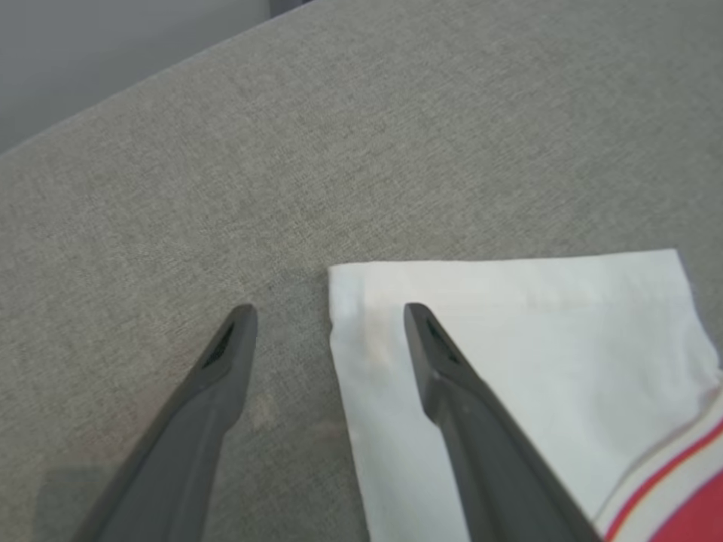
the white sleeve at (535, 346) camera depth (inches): 5.7
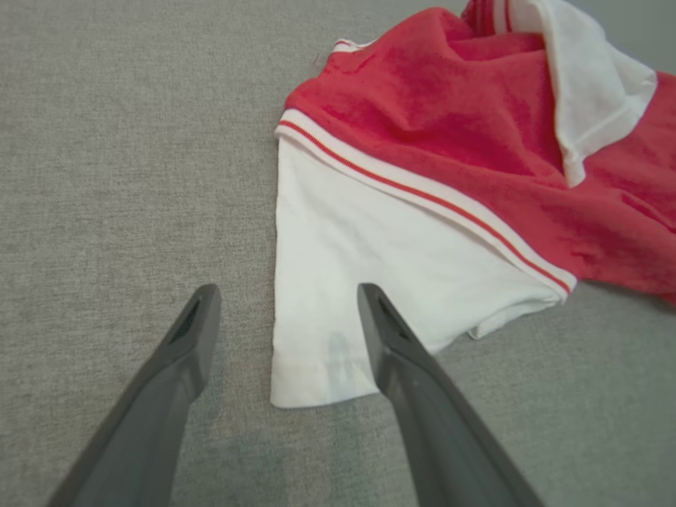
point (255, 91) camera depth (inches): 7.4
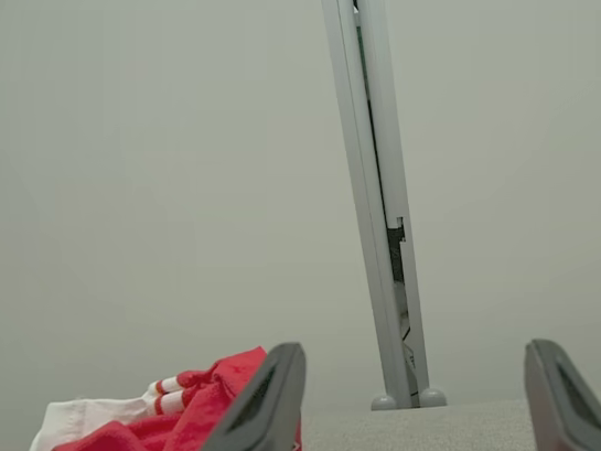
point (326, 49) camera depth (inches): 27.4
